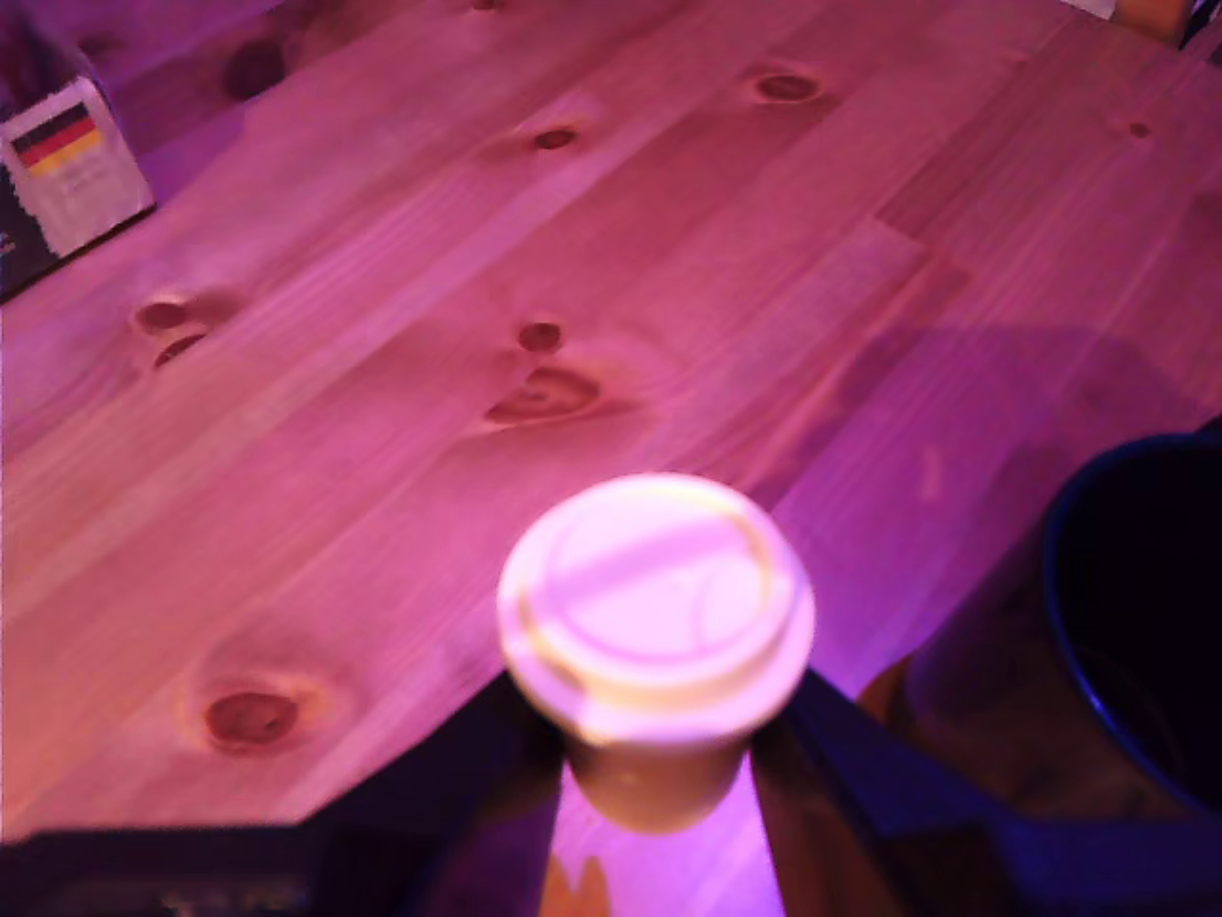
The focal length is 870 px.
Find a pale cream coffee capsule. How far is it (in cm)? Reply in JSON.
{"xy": [657, 608], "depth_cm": 8.6}
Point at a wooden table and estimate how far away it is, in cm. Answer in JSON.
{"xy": [440, 308], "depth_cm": 30.8}
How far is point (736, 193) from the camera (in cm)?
34.7
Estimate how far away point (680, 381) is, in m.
0.29
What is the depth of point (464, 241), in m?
0.33
